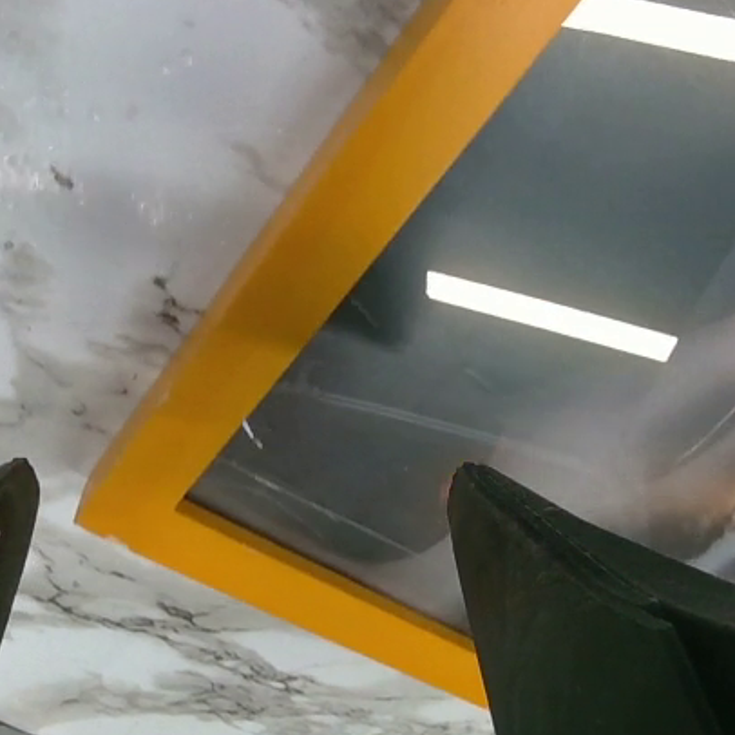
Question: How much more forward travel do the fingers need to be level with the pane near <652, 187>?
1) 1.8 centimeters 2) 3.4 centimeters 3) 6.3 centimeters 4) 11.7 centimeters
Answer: 3

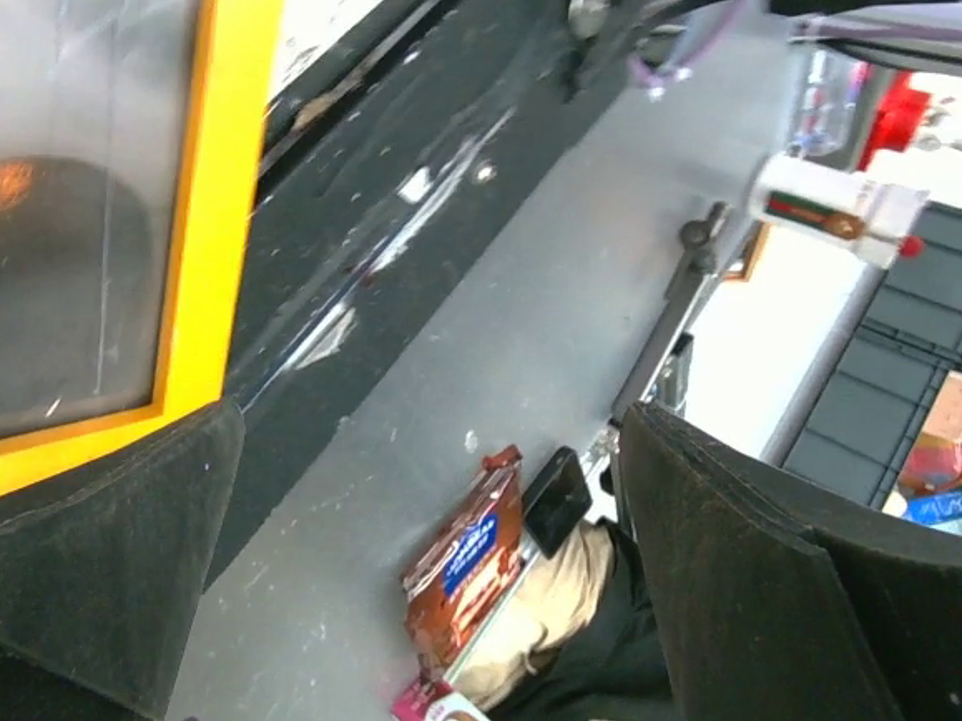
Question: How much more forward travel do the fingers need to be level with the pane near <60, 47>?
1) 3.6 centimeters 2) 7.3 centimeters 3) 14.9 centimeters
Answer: 2

